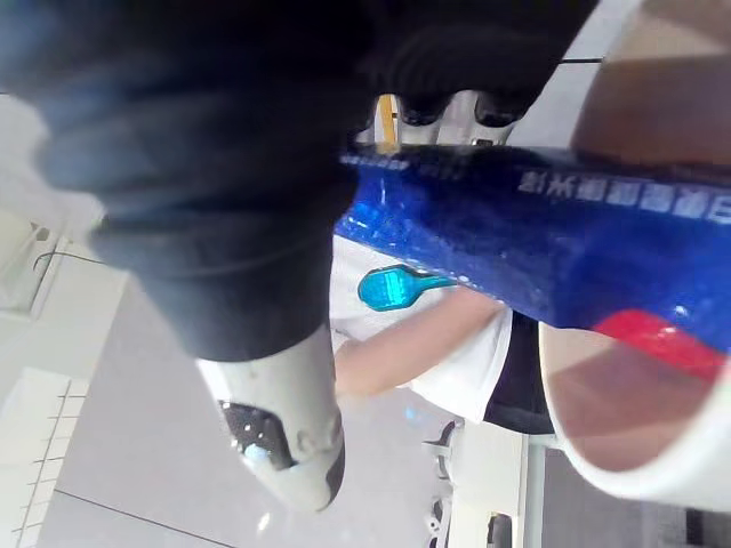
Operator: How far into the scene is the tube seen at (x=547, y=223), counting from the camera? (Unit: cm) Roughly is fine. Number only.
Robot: 7
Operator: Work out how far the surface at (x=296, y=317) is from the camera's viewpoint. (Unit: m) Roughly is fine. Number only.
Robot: 0.07
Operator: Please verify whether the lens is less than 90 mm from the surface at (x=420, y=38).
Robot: Yep.
